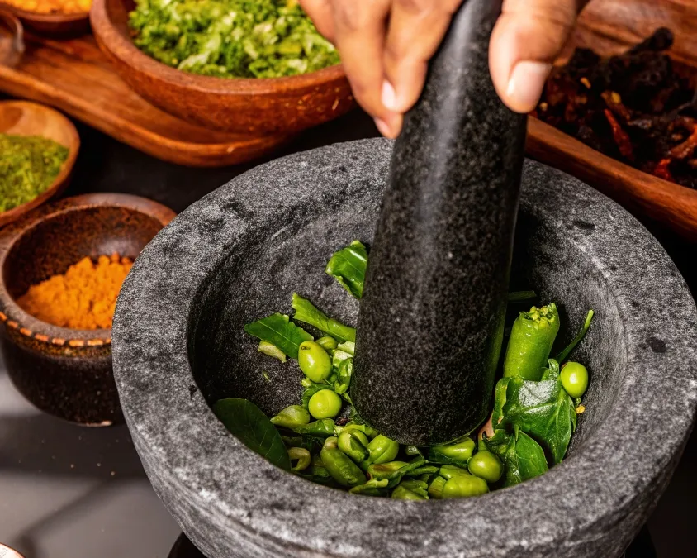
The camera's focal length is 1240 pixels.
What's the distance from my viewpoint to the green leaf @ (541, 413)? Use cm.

39.2 cm.

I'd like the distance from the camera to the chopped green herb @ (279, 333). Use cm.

41.6 cm.

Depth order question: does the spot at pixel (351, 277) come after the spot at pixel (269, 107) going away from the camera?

Nope.

